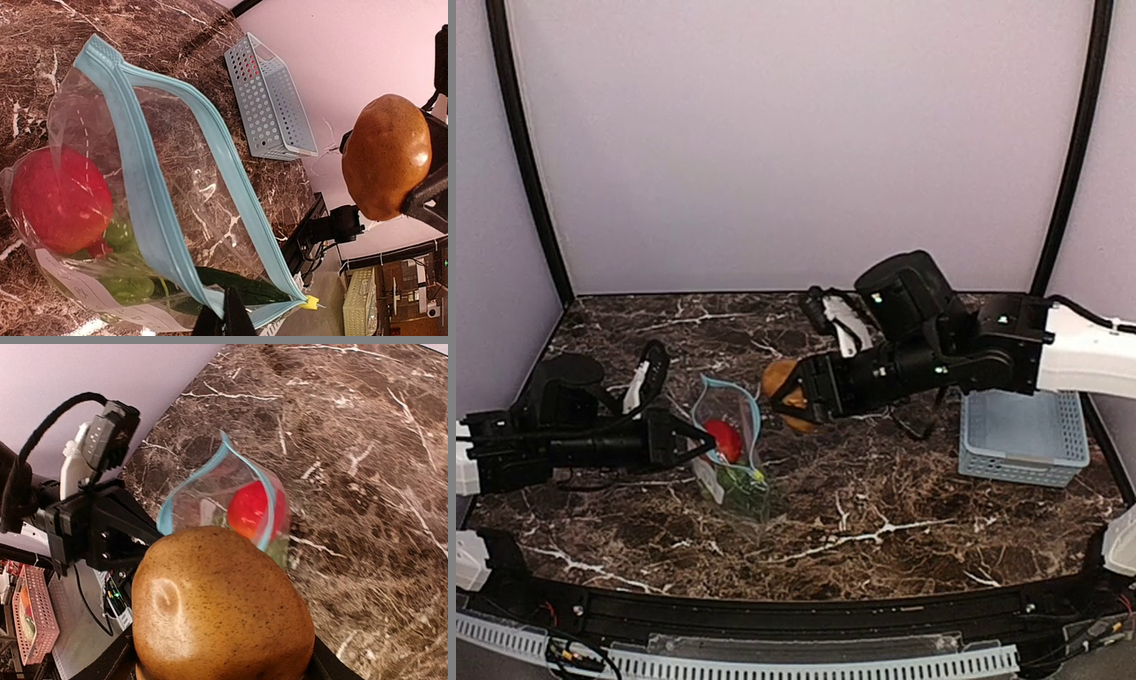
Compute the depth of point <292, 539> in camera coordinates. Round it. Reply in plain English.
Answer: The depth is 0.32 m.
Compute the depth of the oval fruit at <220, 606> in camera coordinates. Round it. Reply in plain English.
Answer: The depth is 0.06 m.
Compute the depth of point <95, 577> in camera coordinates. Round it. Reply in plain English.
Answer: The depth is 0.51 m.
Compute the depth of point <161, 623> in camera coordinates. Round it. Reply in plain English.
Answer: The depth is 0.07 m.
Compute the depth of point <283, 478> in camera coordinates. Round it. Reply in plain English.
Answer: The depth is 0.36 m.
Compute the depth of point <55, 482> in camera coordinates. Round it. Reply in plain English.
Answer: The depth is 0.20 m.
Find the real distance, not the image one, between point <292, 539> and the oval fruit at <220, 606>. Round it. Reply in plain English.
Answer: Just about 0.28 m.
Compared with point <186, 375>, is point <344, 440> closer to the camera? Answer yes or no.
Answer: Yes
